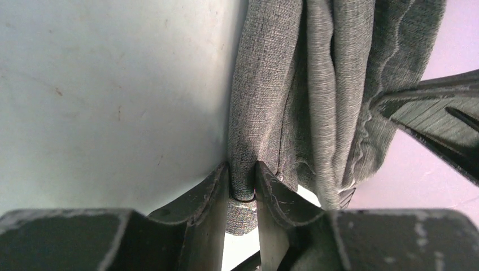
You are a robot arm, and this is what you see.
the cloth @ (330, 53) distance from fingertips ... 85 millimeters.
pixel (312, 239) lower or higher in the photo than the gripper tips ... Lower.
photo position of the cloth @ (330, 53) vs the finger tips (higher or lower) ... Higher.
